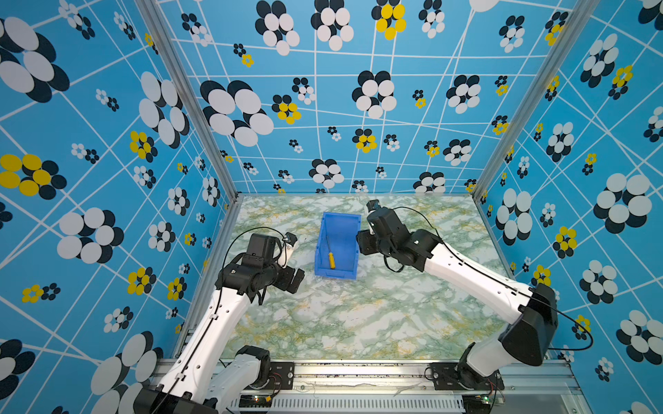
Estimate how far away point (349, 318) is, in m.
0.862
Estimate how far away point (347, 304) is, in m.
0.892
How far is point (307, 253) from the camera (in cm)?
102.3
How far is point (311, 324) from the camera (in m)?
0.848
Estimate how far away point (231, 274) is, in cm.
52.0
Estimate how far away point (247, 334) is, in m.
0.833
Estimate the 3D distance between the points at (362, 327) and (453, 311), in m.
0.321
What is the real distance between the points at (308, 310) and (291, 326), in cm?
7.2
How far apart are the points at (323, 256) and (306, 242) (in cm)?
10.0
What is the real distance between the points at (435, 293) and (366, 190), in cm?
58.0
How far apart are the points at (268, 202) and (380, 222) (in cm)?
75.6
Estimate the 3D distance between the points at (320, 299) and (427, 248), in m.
0.504
